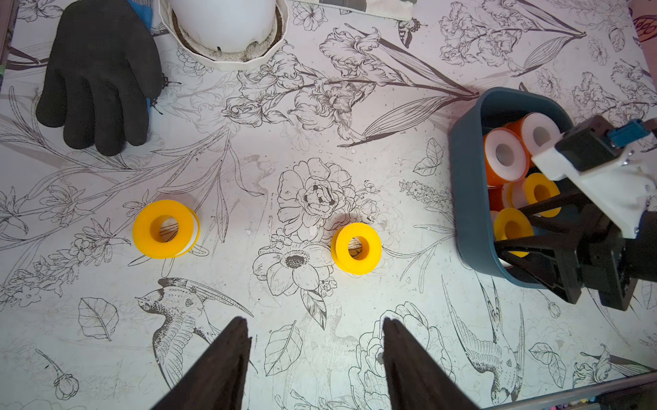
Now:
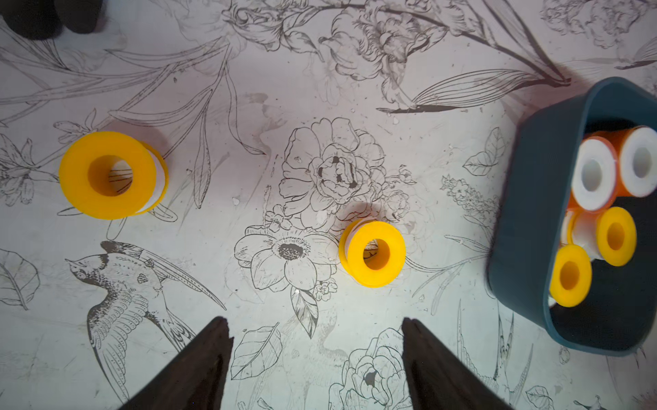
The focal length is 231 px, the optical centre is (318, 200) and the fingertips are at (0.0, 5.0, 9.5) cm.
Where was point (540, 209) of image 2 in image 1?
[473, 188]
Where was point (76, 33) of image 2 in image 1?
[134, 146]
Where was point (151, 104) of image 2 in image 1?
[183, 178]
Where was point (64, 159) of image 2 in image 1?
[135, 223]
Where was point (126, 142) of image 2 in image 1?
[172, 204]
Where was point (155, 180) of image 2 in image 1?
[193, 225]
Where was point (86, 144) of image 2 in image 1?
[147, 211]
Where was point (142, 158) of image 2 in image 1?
[183, 213]
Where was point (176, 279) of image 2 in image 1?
[213, 298]
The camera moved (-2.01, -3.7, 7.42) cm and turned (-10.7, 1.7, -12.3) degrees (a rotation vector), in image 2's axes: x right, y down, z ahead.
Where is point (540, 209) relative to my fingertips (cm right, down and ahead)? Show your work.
Same point in image 1: (473, 188)
Lens distortion: small
Without the rotation = (473, 188) rotated by (10.7, -1.7, 12.3) degrees = (469, 178)
Shift in x = 469 - 540 = -71 px
Pixels from centre = 469 - 318 = 151 px
Depth = (focal length * move right - pixels from centre * move ahead) / shift = (231 * (-2.01) - 151 * 7.42) / (-71) = (-464.31 - 1120.42) / (-71) = -1584.73 / (-71) = 22.3 cm
Right of the camera ≈ 21.6 cm
Down from the camera ≈ 0.8 cm
From the fingertips = (right, down, depth) - fingertips = (21.6, 0.8, 22.3) - (0.0, 5.0, 9.5) = (21.6, -4.2, 12.8) cm
Between the fingers? no
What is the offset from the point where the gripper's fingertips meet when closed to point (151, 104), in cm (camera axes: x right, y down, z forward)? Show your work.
Same point in image 1: (183, 178)
Lens distortion: small
Without the rotation = (183, 178) rotated by (10.7, -1.7, 12.3) degrees = (180, 101)
Shift in x = 180 - 151 = 29 px
Pixels from centre = 180 - 318 = -138 px
Depth = (focal length * move right - pixels from centre * move ahead) / shift = (231 * (-2.01) - (-138) * 7.42) / 29 = (-464.31 - (-1023.96)) / 29 = 559.65 / 29 = 19.3 cm
Right of the camera ≈ -14.0 cm
Down from the camera ≈ -7.6 cm
From the fingertips = (right, down, depth) - fingertips = (-14.0, -7.6, 19.3) - (0.0, 5.0, 9.5) = (-14.0, -12.6, 9.8) cm
Between the fingers? no
